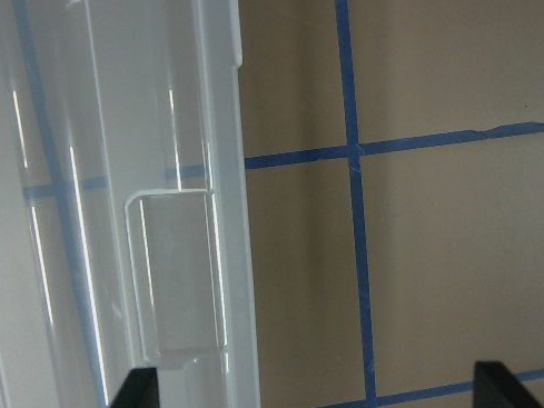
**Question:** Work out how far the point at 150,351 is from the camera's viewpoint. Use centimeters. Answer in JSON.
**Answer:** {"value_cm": 45.6}

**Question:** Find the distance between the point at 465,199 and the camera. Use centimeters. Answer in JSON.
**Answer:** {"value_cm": 45.2}

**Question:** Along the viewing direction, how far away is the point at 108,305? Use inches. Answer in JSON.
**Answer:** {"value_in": 17.4}

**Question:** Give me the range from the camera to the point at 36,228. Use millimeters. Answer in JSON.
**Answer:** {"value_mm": 419}

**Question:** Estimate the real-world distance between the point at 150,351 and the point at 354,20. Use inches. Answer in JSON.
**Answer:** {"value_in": 12.9}

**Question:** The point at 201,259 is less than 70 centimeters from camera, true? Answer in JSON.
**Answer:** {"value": true}

